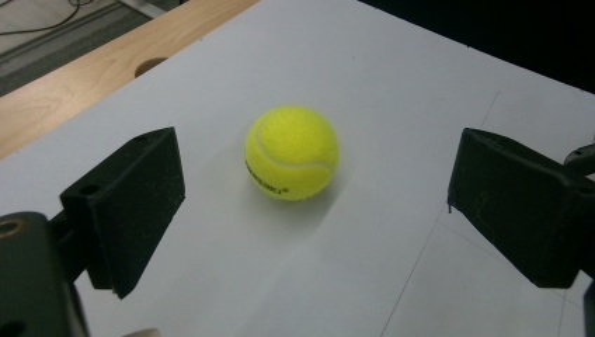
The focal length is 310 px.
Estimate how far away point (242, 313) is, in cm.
18.6
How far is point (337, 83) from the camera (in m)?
0.315
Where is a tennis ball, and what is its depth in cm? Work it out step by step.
Location: (292, 145)
Edges: (271, 111), (312, 194)
Size in the image = √((312 − 271)² + (194 − 111)²) = 93 px
Physical size ≈ 6.1 cm
Depth = focal length × physical size ÷ size in the image = 310 × 6.1 ÷ 93 = 20.3 cm
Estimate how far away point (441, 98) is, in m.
0.314
